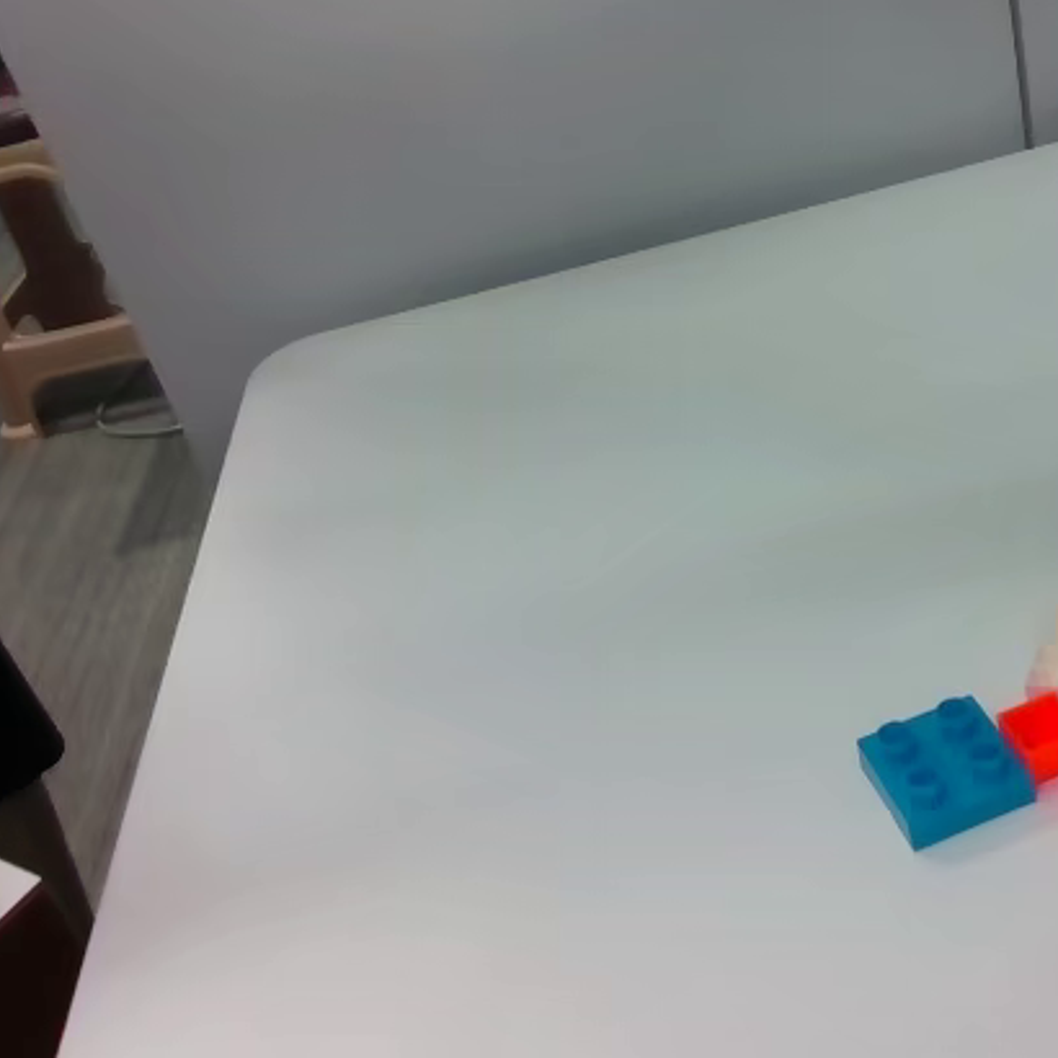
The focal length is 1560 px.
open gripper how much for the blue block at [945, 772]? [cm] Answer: 3.2 centimetres
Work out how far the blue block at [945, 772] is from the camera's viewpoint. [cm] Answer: 36.4 centimetres
